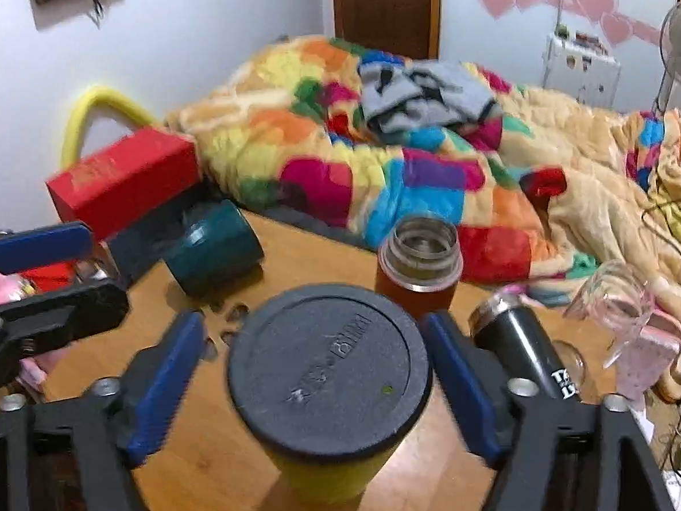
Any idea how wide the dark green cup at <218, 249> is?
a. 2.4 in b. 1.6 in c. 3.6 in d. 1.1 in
c
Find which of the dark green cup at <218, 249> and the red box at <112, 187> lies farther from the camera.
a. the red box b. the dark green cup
a
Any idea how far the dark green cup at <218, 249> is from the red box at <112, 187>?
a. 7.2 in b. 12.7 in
b
